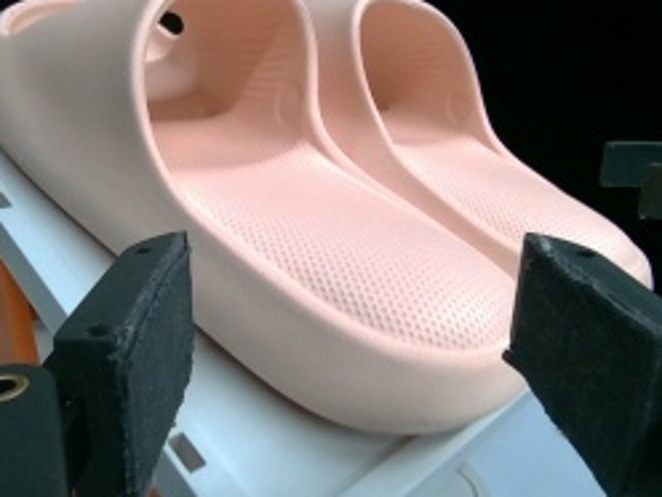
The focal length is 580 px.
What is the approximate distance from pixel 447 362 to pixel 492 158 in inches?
6.36

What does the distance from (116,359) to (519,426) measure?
41.8cm

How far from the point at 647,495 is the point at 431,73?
0.821 ft

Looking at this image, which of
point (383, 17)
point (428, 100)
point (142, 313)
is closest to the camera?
point (142, 313)

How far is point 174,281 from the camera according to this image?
3.45 inches

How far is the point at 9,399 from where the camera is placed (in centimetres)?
6.1

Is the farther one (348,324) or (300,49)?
(300,49)

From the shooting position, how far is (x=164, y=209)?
15.4cm

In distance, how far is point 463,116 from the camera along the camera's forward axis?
29.0cm

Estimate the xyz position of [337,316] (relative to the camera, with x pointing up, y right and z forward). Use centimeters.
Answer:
(-1.6, 0.1, 13.6)

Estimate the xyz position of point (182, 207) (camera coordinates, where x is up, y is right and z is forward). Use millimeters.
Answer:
(11, -39, 152)

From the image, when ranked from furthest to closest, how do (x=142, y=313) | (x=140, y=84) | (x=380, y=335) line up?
(x=140, y=84) → (x=380, y=335) → (x=142, y=313)

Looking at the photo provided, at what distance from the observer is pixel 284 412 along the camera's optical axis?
14.6 cm

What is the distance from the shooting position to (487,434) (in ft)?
0.546

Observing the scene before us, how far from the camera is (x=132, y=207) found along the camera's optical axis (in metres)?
0.160

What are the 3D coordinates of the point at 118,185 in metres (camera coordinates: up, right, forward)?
(0.018, -0.061, 0.162)

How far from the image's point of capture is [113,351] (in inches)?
2.65

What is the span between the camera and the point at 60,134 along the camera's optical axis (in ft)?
0.577

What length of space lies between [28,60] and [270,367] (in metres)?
0.138

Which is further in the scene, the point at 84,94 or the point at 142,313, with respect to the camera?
the point at 84,94

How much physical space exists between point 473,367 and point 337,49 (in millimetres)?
147

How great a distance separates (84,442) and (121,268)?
0.086 feet
